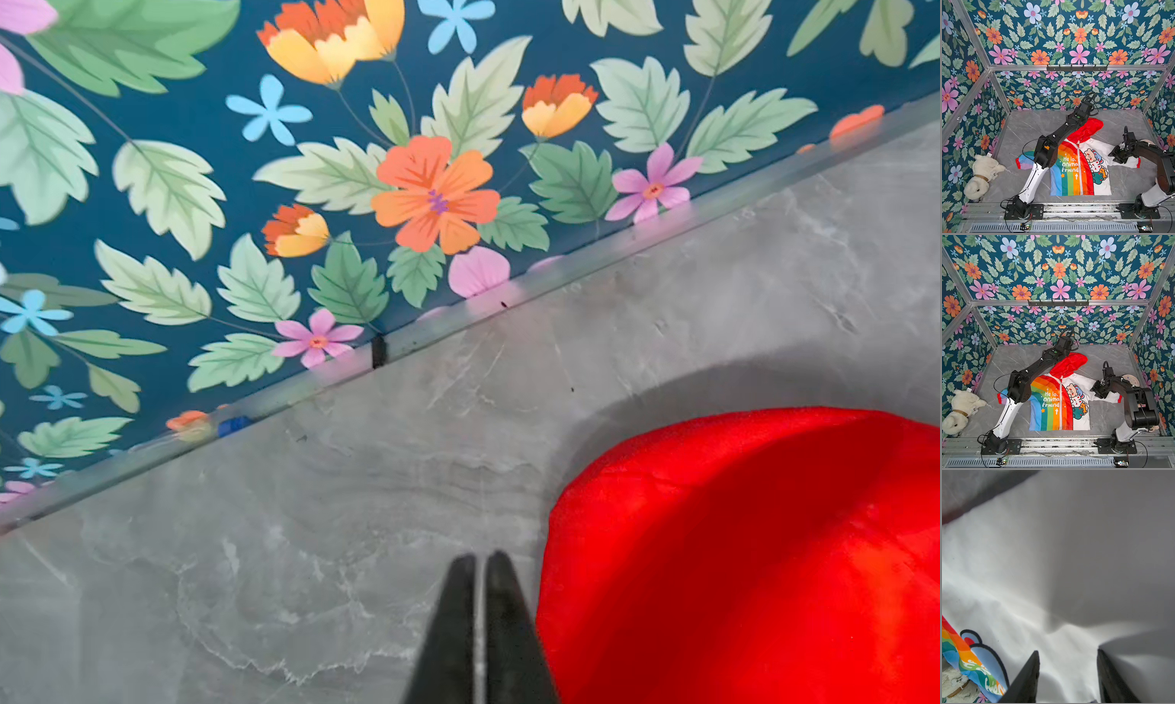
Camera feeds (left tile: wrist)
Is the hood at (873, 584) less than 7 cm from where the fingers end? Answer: No.
